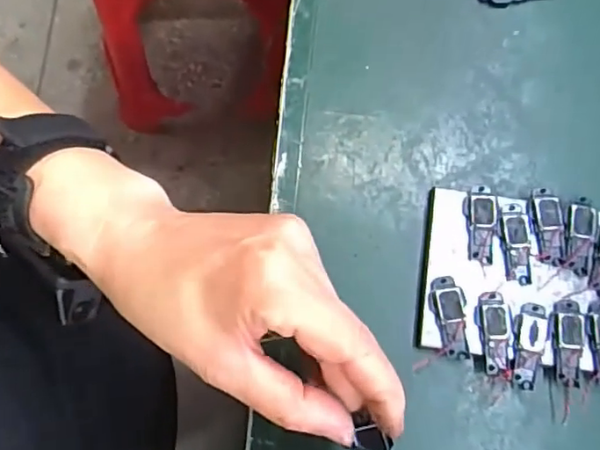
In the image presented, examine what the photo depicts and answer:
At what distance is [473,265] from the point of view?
0.290 m

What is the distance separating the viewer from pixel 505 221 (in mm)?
292

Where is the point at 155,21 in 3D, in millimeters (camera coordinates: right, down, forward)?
(-273, -385, 1102)

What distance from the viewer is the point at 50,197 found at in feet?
0.810

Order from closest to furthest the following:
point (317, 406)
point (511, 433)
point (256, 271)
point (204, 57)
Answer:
point (256, 271) < point (317, 406) < point (511, 433) < point (204, 57)

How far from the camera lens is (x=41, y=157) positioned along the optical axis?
25.3 centimetres

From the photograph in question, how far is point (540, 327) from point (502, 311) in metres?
0.019

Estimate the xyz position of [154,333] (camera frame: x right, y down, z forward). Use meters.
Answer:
(-0.058, 0.043, 0.233)

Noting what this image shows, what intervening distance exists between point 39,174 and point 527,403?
248 millimetres

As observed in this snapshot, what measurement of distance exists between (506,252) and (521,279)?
15 millimetres

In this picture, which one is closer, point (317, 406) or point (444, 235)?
point (317, 406)

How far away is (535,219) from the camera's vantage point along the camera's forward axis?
0.960 feet

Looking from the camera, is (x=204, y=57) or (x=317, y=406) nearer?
(x=317, y=406)

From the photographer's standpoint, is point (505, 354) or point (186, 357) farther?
point (505, 354)

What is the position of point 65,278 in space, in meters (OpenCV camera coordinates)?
(-0.113, 0.026, 0.279)

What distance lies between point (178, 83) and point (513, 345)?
0.930 metres

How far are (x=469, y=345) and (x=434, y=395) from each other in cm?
3.0

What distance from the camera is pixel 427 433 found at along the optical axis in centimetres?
28.2

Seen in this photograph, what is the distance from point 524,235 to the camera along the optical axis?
29.1cm

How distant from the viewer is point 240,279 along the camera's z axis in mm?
206

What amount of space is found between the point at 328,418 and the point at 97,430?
0.245 metres

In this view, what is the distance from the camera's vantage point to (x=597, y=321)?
0.926ft

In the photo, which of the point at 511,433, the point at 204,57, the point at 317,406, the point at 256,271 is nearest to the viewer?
the point at 256,271
